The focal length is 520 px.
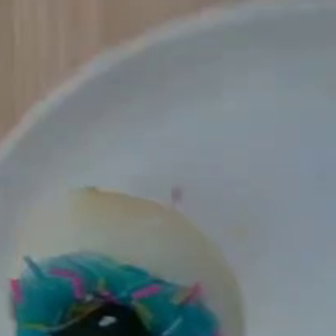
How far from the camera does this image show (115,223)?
0.442 feet

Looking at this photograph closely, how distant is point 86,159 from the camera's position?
0.428ft

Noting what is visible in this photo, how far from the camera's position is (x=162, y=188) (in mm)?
131

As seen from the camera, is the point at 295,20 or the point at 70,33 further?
the point at 70,33

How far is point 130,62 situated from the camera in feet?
0.39

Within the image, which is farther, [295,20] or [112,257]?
[112,257]

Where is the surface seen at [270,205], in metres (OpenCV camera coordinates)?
(0.025, 0.009, 0.127)

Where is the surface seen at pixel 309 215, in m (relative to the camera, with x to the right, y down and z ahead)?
(0.035, 0.012, 0.126)

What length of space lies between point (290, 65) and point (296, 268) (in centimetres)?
5.1

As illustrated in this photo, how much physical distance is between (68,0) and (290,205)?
74 mm

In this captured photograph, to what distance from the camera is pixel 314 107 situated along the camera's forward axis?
0.385ft

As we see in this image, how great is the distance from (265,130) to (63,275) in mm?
62

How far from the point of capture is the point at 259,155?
0.407 feet

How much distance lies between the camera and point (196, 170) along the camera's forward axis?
12.8 centimetres

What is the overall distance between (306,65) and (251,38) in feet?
0.04

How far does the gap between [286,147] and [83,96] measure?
1.91 inches

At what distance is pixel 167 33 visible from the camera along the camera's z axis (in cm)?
11.6

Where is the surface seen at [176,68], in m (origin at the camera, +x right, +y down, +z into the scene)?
(0.002, -0.022, 0.119)

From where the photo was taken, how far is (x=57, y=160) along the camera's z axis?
0.426 feet

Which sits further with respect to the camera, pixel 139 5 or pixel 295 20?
pixel 139 5

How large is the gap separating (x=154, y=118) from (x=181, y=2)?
2.9 centimetres
